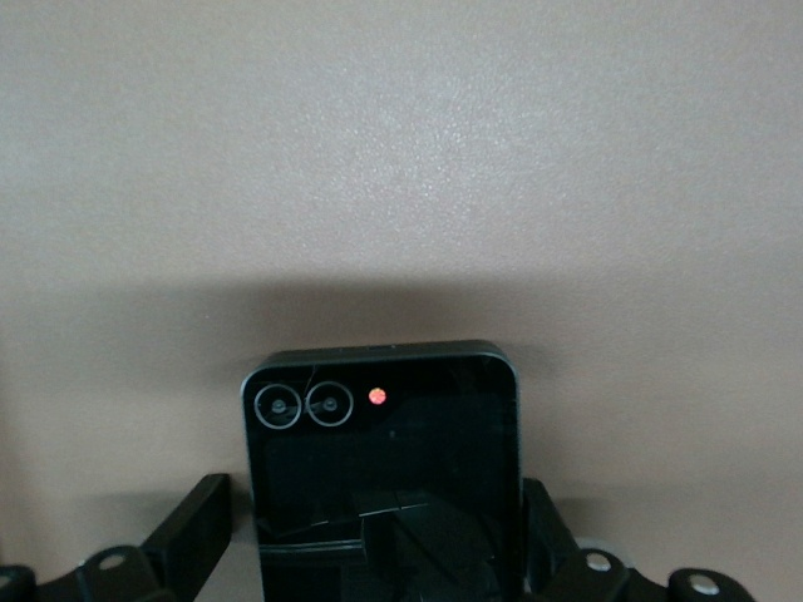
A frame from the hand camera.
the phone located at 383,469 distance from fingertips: 4.4 centimetres
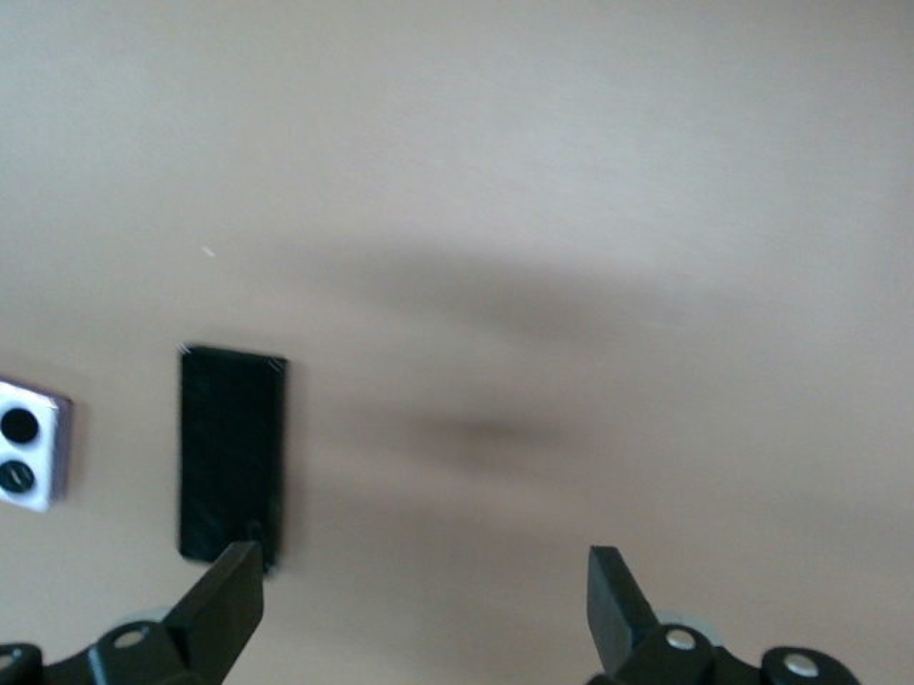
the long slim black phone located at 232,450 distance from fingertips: 24.7 centimetres
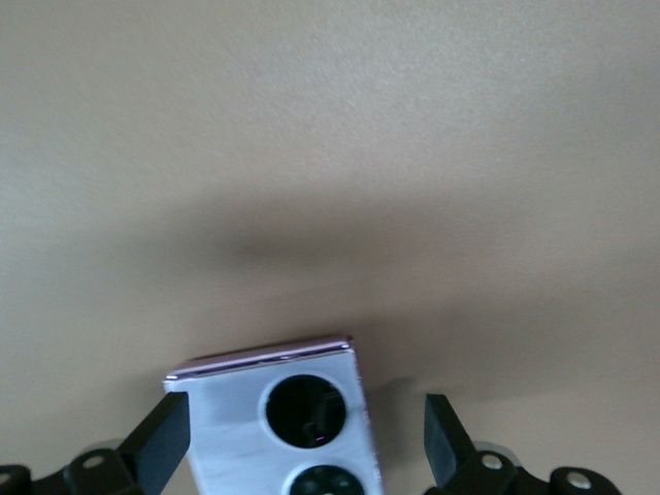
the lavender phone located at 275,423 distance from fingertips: 1.7 centimetres
